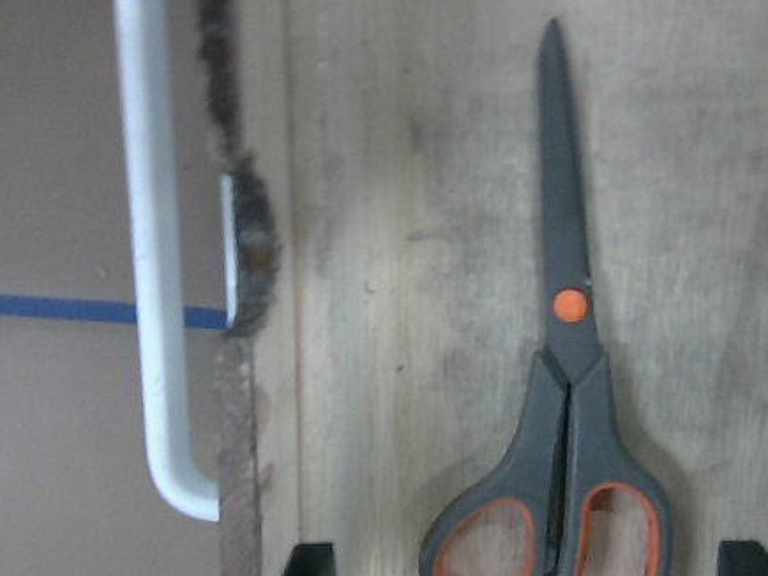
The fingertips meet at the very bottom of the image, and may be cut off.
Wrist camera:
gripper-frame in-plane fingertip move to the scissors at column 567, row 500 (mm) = right 18, then down 28
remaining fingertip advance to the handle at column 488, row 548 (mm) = 120
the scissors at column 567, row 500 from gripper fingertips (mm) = 111
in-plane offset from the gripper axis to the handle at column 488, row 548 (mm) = left 8, then down 51
